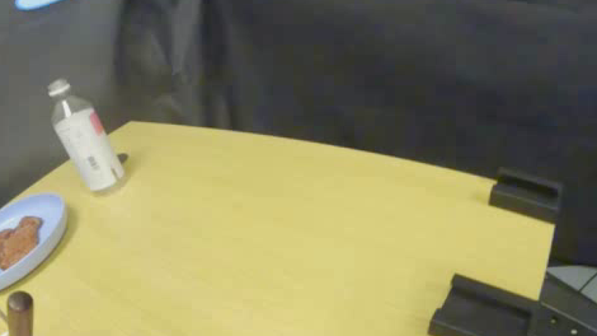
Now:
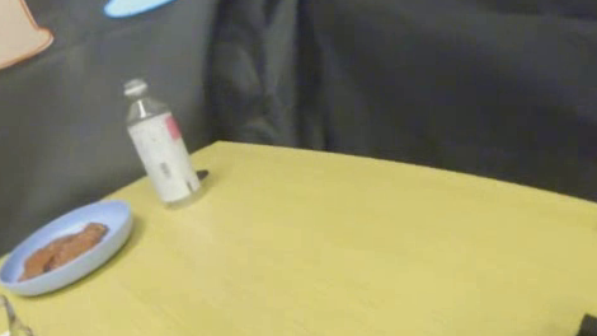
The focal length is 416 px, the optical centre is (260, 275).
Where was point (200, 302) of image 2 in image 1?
[146, 283]
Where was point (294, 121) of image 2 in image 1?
[200, 96]
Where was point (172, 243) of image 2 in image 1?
[105, 230]
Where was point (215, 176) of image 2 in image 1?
[134, 160]
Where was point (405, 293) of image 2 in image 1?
[314, 263]
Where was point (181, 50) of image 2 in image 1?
[91, 37]
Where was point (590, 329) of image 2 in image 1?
[459, 285]
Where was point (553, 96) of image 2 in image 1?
[448, 66]
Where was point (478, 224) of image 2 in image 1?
[371, 200]
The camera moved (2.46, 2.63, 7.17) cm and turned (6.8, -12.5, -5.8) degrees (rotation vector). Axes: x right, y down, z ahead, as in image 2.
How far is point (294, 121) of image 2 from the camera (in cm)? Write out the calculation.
In image 1: (200, 96)
Lens distortion: too large to triangulate
Depth by eye ~ 97.3 cm
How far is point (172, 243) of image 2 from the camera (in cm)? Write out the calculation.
In image 1: (105, 230)
Lens distortion: too large to triangulate
Depth by eye ~ 47.1 cm
